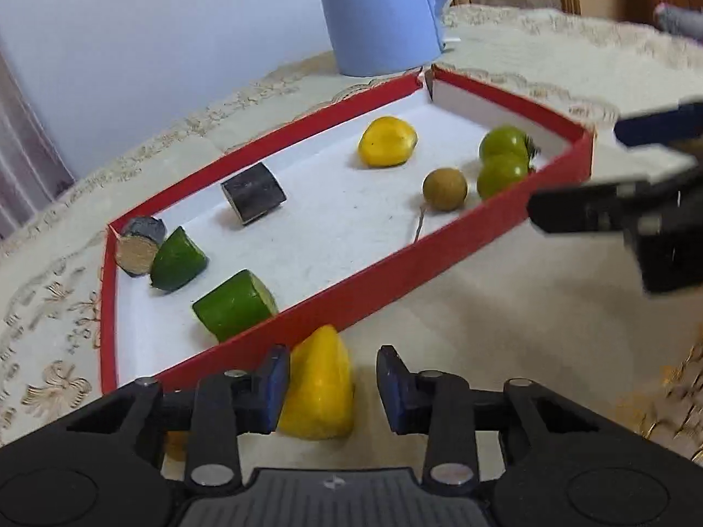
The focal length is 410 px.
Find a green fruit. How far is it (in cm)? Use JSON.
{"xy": [501, 171], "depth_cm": 21.0}
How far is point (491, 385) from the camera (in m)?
0.152
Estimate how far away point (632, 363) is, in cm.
13.3
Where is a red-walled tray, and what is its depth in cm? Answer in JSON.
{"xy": [150, 331], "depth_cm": 23.2}
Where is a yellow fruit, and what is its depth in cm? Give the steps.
Location: (389, 139)
Edge pixels: (363, 133), (411, 154)
Size in pixels = √((411 − 363)² + (154 − 133)²) = 52 px
Physical size ≈ 3.8 cm
Depth = focal length × physical size / size in pixels = 410 × 3.8 / 52 = 30.0 cm
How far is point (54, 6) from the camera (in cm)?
79.4
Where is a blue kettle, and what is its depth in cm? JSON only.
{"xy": [383, 11], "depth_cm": 43.3}
